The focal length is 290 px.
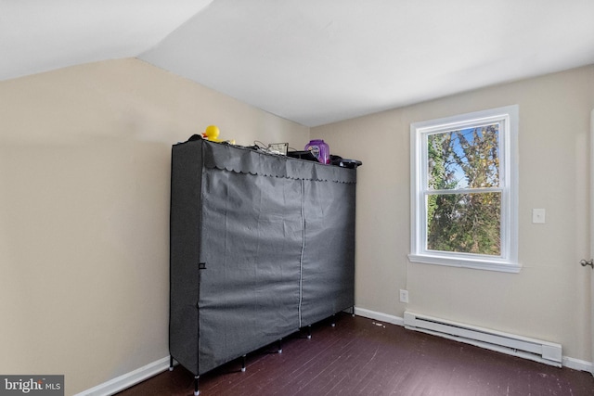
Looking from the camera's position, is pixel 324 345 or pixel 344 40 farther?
pixel 324 345

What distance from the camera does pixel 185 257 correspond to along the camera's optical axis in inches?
80.2

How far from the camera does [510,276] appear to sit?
8.06ft

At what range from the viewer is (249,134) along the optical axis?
2.92 metres

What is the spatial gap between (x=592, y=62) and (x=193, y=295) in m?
3.29

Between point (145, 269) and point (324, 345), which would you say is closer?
point (145, 269)

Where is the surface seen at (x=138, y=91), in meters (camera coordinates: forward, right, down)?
(2.08, -1.13, -0.76)

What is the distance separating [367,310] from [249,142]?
2237 mm

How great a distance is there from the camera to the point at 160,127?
2197 mm

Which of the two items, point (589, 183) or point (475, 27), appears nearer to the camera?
point (475, 27)

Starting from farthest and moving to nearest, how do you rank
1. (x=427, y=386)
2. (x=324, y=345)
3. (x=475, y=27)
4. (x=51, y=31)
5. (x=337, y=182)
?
1. (x=337, y=182)
2. (x=324, y=345)
3. (x=427, y=386)
4. (x=475, y=27)
5. (x=51, y=31)

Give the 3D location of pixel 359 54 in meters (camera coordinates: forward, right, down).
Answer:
(2.00, 0.43, -0.99)

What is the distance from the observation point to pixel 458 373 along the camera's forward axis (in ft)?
7.04

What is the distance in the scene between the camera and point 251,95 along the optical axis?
272cm

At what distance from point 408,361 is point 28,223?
108 inches

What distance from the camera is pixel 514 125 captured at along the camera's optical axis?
244 centimetres

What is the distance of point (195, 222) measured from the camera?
1964 mm

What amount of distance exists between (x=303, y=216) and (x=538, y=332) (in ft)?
6.91

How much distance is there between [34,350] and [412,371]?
2.43 metres

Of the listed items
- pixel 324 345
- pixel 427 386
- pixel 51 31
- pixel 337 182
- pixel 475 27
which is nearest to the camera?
pixel 51 31

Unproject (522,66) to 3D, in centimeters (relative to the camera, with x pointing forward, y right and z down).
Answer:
(217, 168, -98)

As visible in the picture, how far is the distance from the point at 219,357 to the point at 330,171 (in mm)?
1911

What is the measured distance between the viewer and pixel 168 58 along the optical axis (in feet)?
6.75
